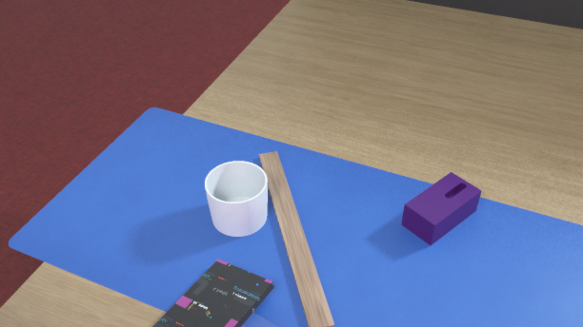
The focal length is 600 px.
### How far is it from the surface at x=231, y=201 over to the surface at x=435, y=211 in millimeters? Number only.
252

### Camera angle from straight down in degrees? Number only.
49

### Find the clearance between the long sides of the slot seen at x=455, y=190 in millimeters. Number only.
9

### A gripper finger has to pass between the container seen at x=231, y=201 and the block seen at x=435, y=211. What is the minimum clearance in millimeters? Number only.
163

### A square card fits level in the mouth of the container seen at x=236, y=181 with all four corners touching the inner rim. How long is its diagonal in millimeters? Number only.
70

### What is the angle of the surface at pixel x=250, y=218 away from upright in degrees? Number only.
3

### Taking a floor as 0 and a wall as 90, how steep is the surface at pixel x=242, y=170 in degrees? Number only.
88

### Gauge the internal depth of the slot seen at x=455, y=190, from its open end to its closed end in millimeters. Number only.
12

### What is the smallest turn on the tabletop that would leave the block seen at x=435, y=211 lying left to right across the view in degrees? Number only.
41

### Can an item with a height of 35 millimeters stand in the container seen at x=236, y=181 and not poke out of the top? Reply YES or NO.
YES.

